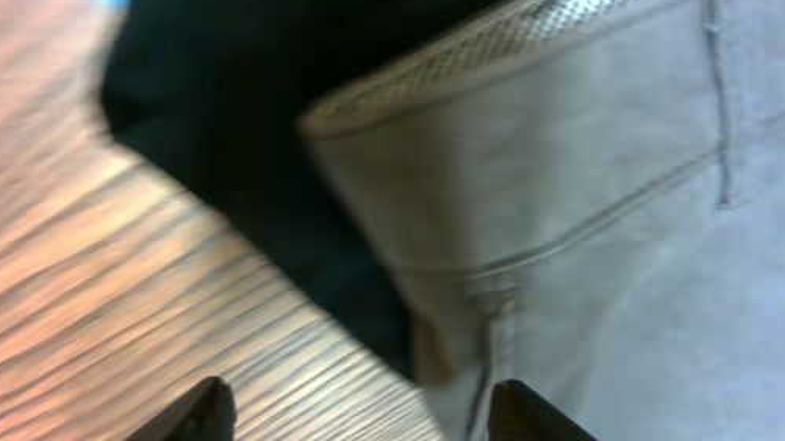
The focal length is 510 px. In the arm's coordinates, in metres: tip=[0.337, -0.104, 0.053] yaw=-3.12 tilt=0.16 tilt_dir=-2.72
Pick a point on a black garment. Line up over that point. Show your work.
Black garment: pixel (265, 19)
Where the gripper would land: (331, 273)
Gap right in the image ~ -0.015 m
Gap up in the image ~ 0.067 m
Image right, in the arm's axes = (cos(yaw), sin(yaw)) = (cos(-3.12), sin(-3.12)) = (-1.000, -0.022)
Image up, in the arm's axes = (-sin(yaw), cos(yaw)) = (0.022, -1.000)
Move = gap right * image right + gap up * image up = -0.015 * (-1.000, -0.022) + 0.067 * (0.022, -1.000) = (0.016, -0.067) m
Goal = tip + move = (0.337, -0.104) + (0.016, -0.067) = (0.353, -0.171) m
Length of the move = sqrt(0.016**2 + (-0.067)**2) = 0.069 m
Lined up already (within 0.02 m)? 0.069 >= 0.02, so no
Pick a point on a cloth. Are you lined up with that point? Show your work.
Cloth: pixel (591, 164)
Where the gripper would land: (331, 273)
Gap right in the image ~ 0.076 m
Gap up in the image ~ 0.029 m
Image right, in the arm's axes = (cos(yaw), sin(yaw)) = (cos(-3.12), sin(-3.12)) = (-1.000, -0.022)
Image up, in the arm's axes = (-sin(yaw), cos(yaw)) = (0.022, -1.000)
Move = gap right * image right + gap up * image up = 0.076 * (-1.000, -0.022) + 0.029 * (0.022, -1.000) = (-0.075, -0.031) m
Goal = tip + move = (0.337, -0.104) + (-0.075, -0.031) = (0.262, -0.135) m
Length of the move = sqrt((-0.075)**2 + (-0.031)**2) = 0.081 m
Lined up (within 0.02 m)? 0.081 >= 0.02, so no
